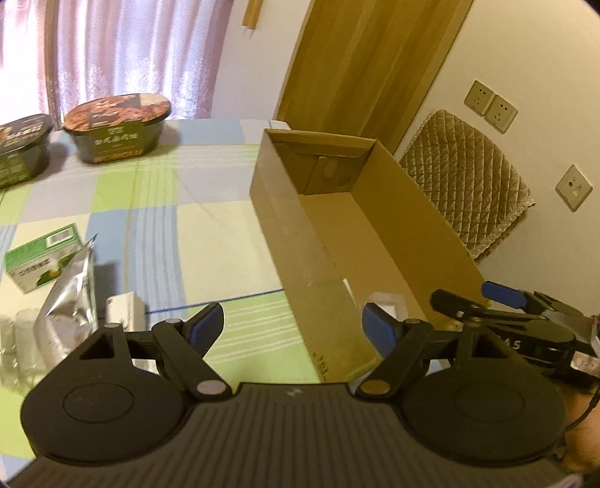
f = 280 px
- Depth of the checked tablecloth at pixel (x=158, y=233) from the viewer? Round it. Don't use digits.
- Thirty-seven centimetres.
- Tell me the distance from the viewpoint to the point at (x=278, y=120). Round it. Don't use digits.
- Sixty-nine centimetres.
- does the point at (x=108, y=205) sit closer to the lens than the point at (x=59, y=311) does
Yes or no?
- No.
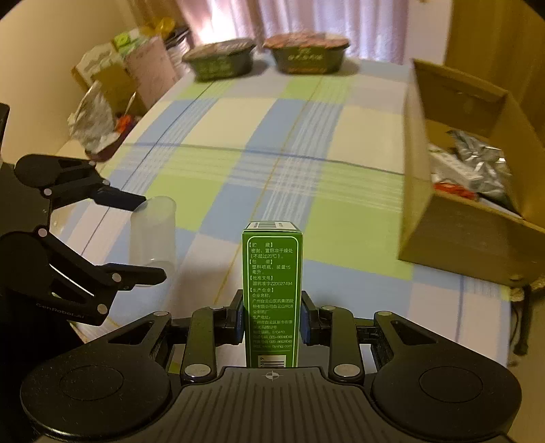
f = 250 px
- Depth of the point at (x=120, y=70) from the viewer? Round it. Don't use digits.
- Eighty-eight centimetres.
- Tell me the distance from the viewpoint to the checked tablecloth at pixel (x=238, y=112). Round it. Don't use digits.
- Fifty centimetres.
- does the point at (x=309, y=200) sit closer to the lens than the point at (x=406, y=243) does
Yes or no?
- No.
